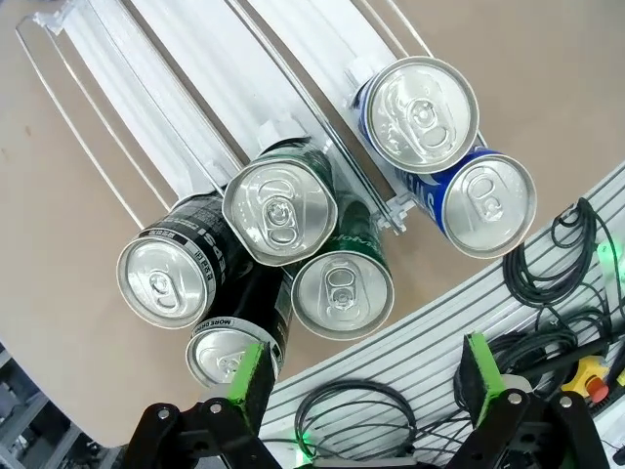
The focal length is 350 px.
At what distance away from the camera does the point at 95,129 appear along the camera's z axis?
0.28 m

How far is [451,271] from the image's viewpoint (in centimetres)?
31.9

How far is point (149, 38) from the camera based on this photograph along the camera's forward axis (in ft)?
0.80

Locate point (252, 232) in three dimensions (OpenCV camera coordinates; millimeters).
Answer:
(-30, -9, 160)

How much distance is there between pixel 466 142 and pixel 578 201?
0.40m

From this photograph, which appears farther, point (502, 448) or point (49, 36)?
point (49, 36)

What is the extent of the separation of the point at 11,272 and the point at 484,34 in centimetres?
61.5

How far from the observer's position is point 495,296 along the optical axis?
1.608 ft

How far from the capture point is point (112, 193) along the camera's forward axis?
0.31 metres

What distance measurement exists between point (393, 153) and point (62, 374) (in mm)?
560

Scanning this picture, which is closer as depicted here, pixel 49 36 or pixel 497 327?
pixel 49 36

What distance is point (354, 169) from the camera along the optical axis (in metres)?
0.28

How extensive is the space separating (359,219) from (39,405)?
2.22m

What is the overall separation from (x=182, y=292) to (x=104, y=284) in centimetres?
25.0

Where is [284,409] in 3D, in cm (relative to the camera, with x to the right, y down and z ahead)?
(-5.9, 28.7, 59.1)

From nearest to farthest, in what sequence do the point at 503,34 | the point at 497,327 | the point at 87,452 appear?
the point at 503,34
the point at 497,327
the point at 87,452

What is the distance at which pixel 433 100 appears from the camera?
135 millimetres

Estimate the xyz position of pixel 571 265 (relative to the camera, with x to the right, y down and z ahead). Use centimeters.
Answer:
(39.9, 2.3, 45.4)

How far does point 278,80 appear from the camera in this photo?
25.7 cm

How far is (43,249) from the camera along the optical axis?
1.110 ft

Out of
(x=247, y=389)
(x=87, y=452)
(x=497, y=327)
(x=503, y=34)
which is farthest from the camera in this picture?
(x=87, y=452)

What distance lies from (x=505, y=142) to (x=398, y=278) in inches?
6.32

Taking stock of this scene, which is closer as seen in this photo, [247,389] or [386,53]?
[247,389]
